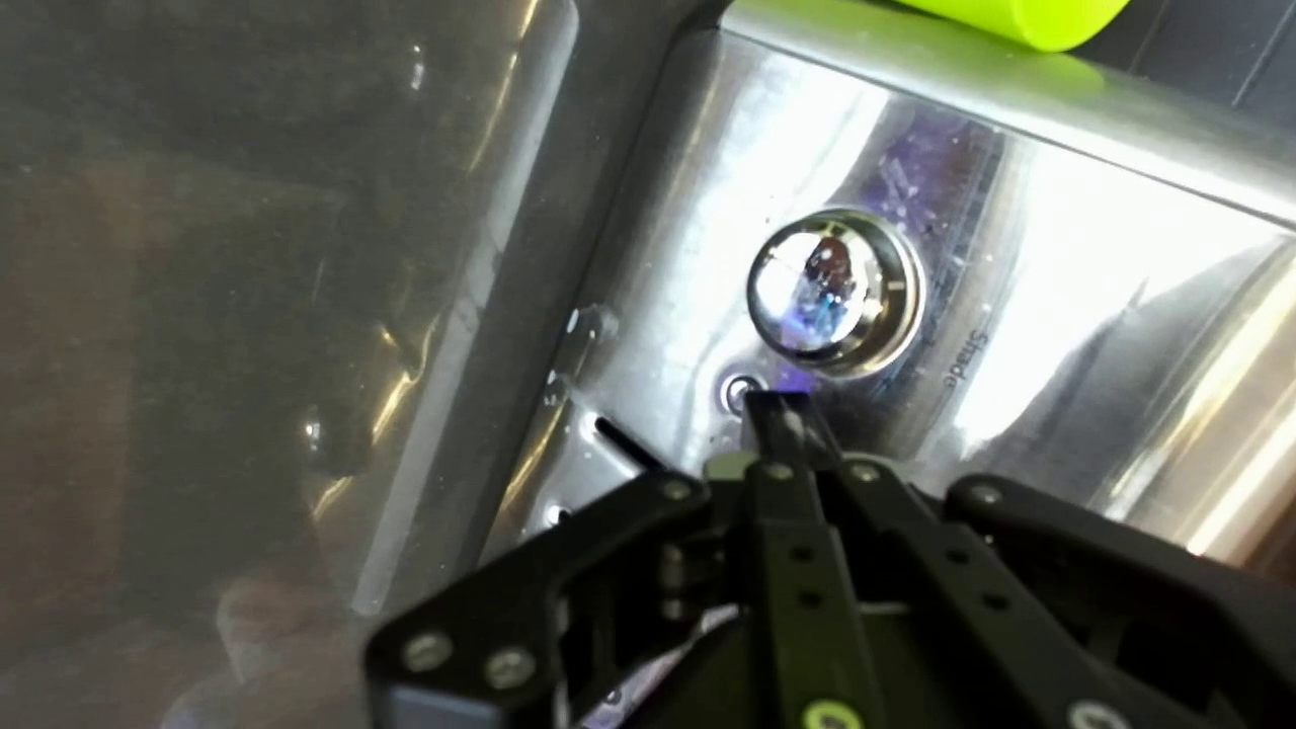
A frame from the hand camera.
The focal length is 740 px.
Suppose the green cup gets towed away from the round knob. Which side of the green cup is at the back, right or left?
left

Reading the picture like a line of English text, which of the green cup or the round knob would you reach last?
the green cup

